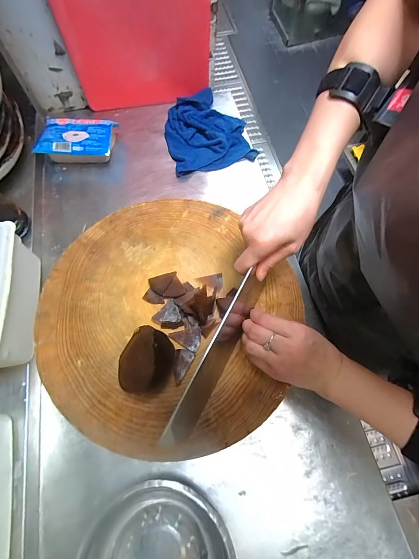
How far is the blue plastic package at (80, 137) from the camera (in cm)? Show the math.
Edges: (36, 142), (114, 144)
Actual span ≈ 16.8 cm
Span in the image = √((114 - 36)² + (144 - 142)²) = 78 px
Focal length ≈ 270 px
Distance = focal length × actual span / span in the image = 270 × 16.8 / 78 = 58.2 cm
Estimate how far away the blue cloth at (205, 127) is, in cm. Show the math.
Edges: (167, 147), (244, 121)
Actual span ≈ 18.8 cm
Span in the image = √((244 - 167)² + (147 - 121)²) = 81 px
Distance = focal length × actual span / span in the image = 270 × 18.8 / 81 = 62.7 cm
